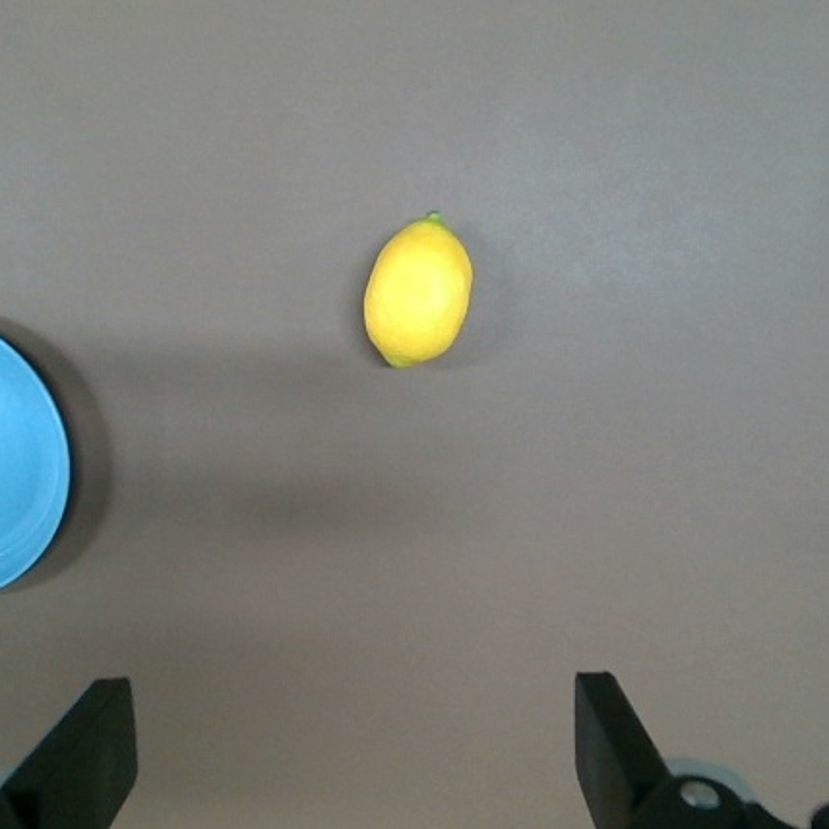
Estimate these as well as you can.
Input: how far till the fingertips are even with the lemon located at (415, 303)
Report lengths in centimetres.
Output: 27.6
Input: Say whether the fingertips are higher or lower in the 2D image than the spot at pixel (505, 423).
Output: Lower
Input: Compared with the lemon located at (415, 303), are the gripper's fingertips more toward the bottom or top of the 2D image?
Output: Bottom
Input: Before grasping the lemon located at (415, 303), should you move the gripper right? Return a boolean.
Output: True
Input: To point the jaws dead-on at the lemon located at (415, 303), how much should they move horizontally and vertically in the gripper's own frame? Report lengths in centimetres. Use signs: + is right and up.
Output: [1.9, 9.0]
